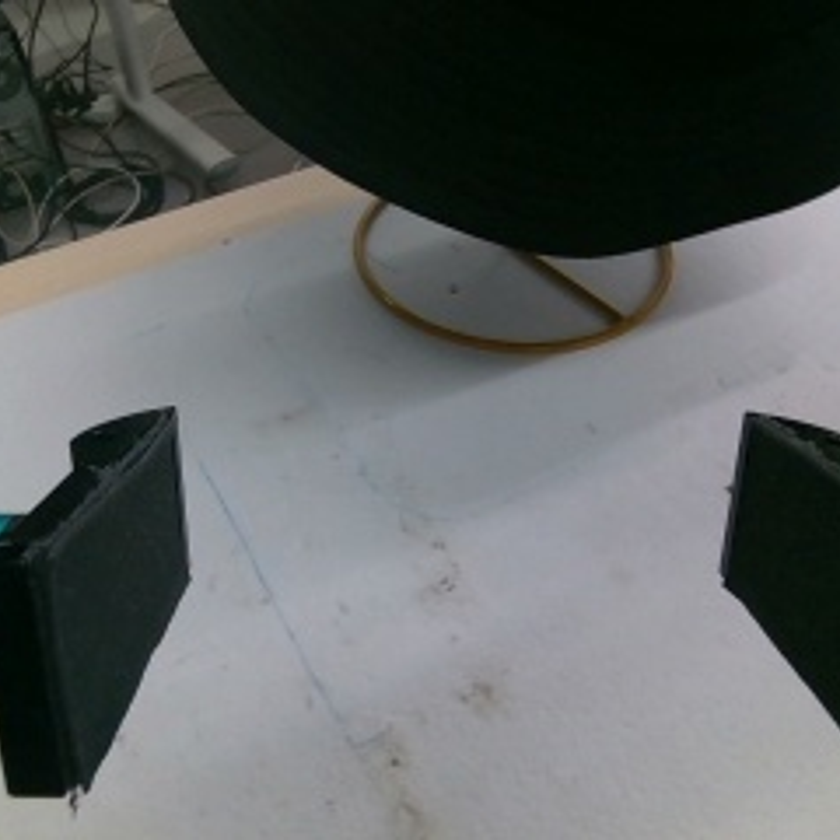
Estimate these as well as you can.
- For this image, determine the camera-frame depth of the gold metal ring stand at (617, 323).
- Approx. 34.9 cm
